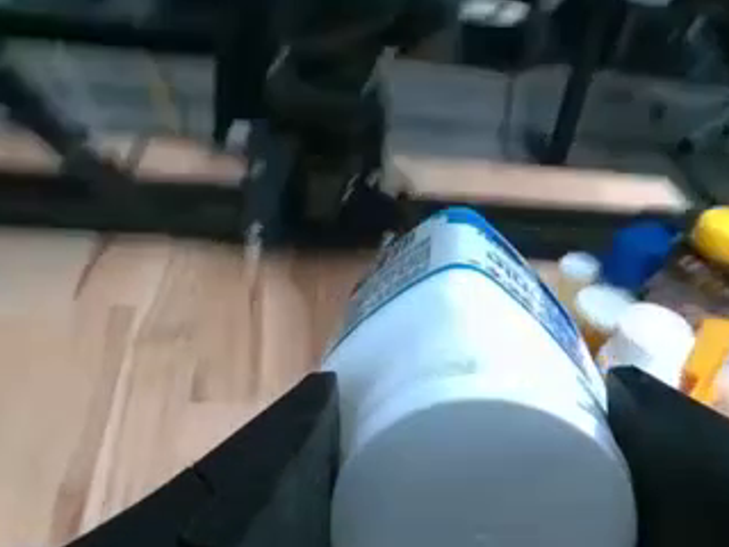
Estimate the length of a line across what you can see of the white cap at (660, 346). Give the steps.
True span ≈ 4.4 cm
Edge pixels: (615, 331), (687, 355)
Apparent span = √((687 − 615)² + (355 − 331)²) = 76 px
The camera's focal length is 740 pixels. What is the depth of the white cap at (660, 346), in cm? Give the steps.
Distance from the camera = focal length × true span ÷ apparent span = 740 × 4.4 ÷ 76 = 42.8 cm
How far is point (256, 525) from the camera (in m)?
0.064
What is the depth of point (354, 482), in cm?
8.4
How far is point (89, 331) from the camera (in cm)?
48.7
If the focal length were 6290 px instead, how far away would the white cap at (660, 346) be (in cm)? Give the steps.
Distance from the camera = focal length × true span ÷ apparent span = 6290 × 4.4 ÷ 76 = 364.2 cm
